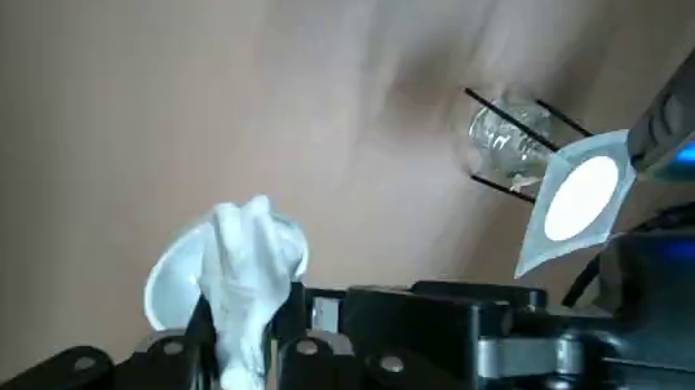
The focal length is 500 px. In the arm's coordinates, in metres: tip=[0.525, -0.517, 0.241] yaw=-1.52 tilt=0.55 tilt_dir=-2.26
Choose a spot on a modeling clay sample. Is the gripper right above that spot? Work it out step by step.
Modeling clay sample: at (244, 284)
Where the gripper would land: (133, 75)
Error right in the picture ≈ -0.007 m (measured in the arm's xy plane; from this camera angle, the point appears right of the landing spot)
Error up in the picture ≈ 0.022 m (measured in the arm's xy plane; from this camera angle, the point appears below the landing spot)
Picture right, in the arm's axes = (cos(yaw), sin(yaw)) = (cos(-1.52), sin(-1.52)) = (0.051, -0.999)
Picture up, in the arm's axes = (-sin(yaw), cos(yaw)) = (0.999, 0.051)
Move = error right × picture right + error up × picture up = -0.007 × (0.051, -0.999) + 0.022 × (0.999, 0.051) = (0.022, 0.008) m
Goal = tip + move = (0.525, -0.517) + (0.022, 0.008) = (0.547, -0.509) m
Distance to move = √(0.022² + 0.008²) = 0.023 m
Lined up (within 0.02 m)? 0.023 ≥ 0.02, so no
